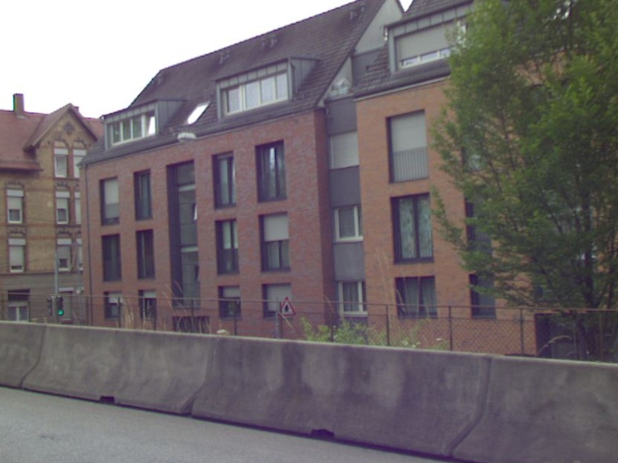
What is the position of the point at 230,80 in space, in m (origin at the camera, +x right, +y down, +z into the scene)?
(-3.42, -6.28, 33.59)

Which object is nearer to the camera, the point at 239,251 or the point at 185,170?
the point at 239,251

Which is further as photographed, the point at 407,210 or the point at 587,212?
the point at 407,210

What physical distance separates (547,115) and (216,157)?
23737 millimetres

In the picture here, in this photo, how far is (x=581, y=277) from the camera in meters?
10.0

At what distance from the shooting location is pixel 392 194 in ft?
90.3

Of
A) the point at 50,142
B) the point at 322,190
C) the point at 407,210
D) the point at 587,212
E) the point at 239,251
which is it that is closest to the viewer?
the point at 587,212

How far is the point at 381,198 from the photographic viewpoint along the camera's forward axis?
27.8m

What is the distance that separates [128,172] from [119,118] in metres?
3.32

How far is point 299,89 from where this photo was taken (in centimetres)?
3134

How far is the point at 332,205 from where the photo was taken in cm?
3021

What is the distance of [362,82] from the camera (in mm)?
28700

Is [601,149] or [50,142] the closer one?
[601,149]

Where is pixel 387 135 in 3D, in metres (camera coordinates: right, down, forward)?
(2.69, -3.29, 27.81)

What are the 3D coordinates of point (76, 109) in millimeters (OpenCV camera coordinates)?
(-16309, -8326, 54096)

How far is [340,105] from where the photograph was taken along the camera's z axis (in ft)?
98.2

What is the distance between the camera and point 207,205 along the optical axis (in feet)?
111

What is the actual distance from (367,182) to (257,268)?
249 inches

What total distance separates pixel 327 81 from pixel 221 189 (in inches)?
259

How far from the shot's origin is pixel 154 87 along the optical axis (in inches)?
1675

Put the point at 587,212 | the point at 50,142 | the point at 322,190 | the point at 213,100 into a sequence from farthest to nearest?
the point at 50,142 > the point at 213,100 > the point at 322,190 > the point at 587,212

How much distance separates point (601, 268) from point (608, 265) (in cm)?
81

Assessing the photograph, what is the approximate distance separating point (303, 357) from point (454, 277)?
7.22 meters
